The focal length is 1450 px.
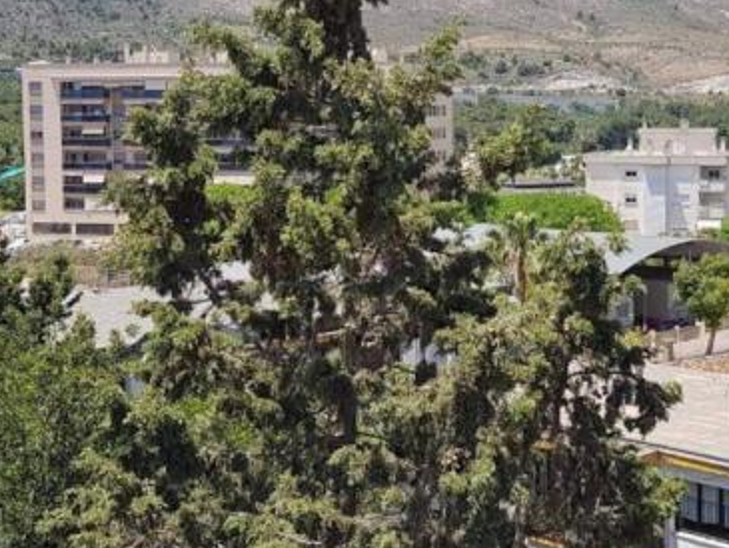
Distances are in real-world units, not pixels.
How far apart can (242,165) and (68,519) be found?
13.2 ft

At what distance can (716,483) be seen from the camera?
55.9 feet

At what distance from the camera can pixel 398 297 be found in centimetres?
1359

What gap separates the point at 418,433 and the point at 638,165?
67.5 metres

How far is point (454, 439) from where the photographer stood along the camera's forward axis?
12571mm

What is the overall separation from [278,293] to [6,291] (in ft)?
57.1

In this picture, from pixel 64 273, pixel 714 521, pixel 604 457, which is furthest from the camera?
pixel 64 273

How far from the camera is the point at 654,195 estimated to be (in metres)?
77.9

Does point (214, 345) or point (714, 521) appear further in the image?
point (714, 521)

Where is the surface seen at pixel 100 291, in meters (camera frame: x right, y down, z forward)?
(-7.57, 0.49, 41.98)

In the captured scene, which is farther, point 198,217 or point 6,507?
point 6,507

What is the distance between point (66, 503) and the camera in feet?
52.7

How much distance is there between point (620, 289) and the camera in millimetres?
12823

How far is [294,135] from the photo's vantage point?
46.2ft

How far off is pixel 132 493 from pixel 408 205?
13.3 feet

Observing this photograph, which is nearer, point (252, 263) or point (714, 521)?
point (252, 263)

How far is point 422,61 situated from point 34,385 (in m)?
7.87

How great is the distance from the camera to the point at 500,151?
45.2 feet

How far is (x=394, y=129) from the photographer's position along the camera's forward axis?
13.3m

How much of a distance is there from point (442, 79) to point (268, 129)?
179cm

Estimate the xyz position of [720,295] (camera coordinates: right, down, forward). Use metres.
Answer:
(10.62, 0.63, 42.88)

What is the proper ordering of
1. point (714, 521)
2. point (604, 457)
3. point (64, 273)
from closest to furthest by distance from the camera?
point (604, 457), point (714, 521), point (64, 273)

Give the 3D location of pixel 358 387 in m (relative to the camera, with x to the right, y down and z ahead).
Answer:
(-0.06, 1.07, 13.74)
